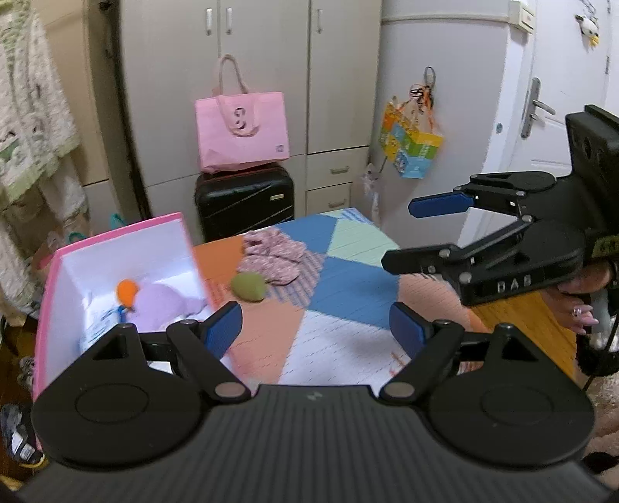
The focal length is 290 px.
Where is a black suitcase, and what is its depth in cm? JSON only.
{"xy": [256, 198], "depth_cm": 98.6}
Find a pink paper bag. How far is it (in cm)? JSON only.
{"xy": [241, 130], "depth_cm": 93.6}
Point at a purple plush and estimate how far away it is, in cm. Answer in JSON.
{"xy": [158, 304], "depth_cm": 33.2}
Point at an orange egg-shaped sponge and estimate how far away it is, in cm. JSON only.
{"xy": [127, 289], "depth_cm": 34.3}
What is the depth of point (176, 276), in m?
0.42
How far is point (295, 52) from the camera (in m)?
0.95
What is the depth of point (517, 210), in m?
0.16
